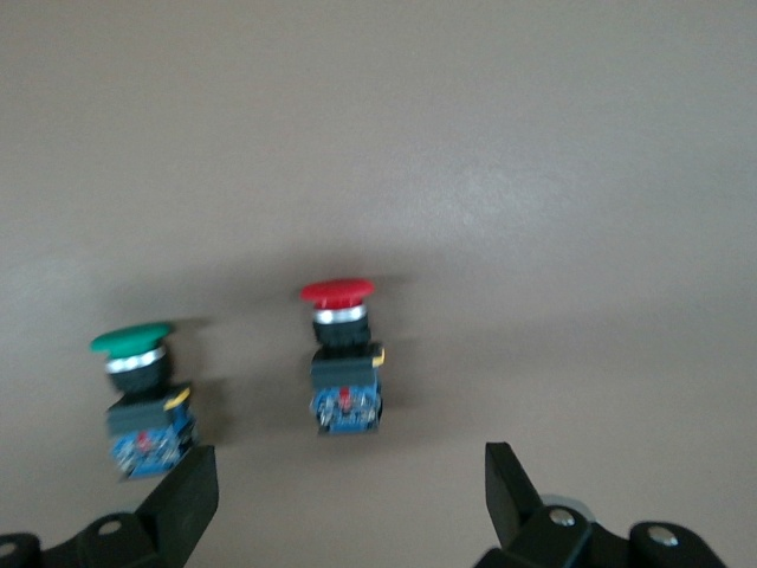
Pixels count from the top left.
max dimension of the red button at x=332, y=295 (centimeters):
3.7
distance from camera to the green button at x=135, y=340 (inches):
9.7
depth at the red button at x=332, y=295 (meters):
0.241
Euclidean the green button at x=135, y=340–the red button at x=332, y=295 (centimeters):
11.1
